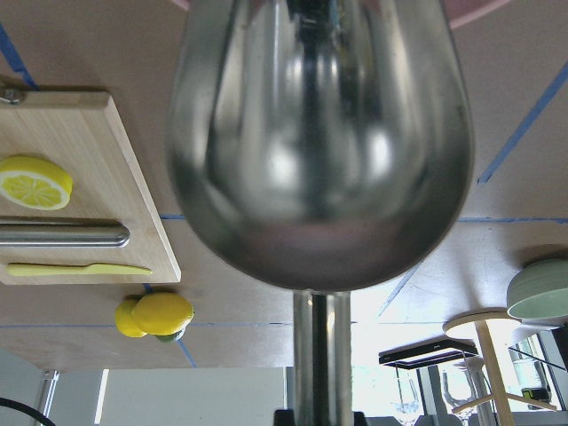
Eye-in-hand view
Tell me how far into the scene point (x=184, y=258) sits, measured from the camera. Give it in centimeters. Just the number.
55.0
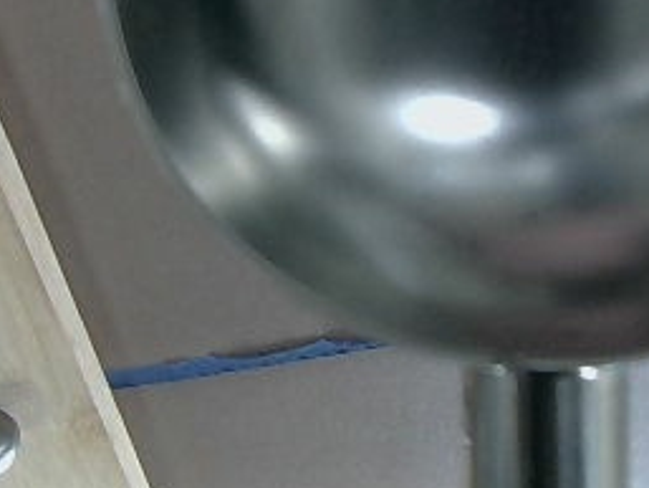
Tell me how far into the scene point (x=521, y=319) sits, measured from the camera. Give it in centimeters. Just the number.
11.0
